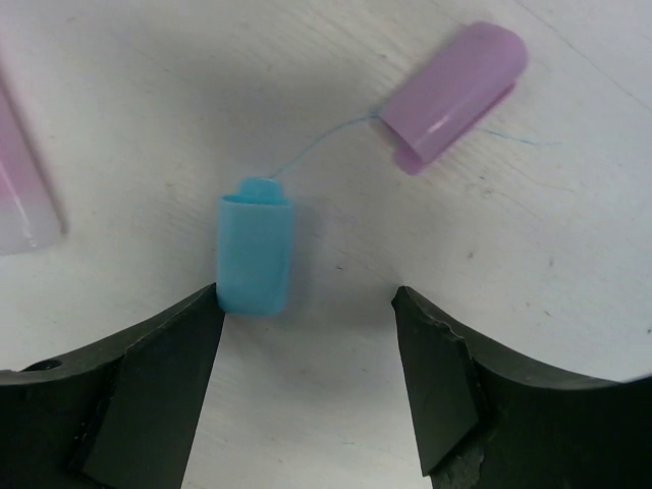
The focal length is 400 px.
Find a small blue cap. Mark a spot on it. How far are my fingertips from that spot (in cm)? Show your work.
Where the fingertips would meet: pixel (309, 295), depth ≈ 14.9 cm
Small blue cap: pixel (255, 226), depth ≈ 12.8 cm
Ahead = object depth - fingertip depth = 12.8 - 14.9 = -2.1 cm
Right of the fingertips ≈ -1.6 cm
Down from the fingertips ≈ -2.4 cm
Total distance = √(ahead² + right² + down²) = √((-2.1)² + (-1.6)² + (-2.4)²) = 3.6 cm
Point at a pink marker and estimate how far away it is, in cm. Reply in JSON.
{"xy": [31, 226], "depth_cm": 13.6}
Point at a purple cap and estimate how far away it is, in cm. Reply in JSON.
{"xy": [470, 75], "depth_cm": 10.6}
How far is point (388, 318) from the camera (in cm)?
15.3
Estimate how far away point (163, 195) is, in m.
0.136
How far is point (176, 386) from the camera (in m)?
0.104
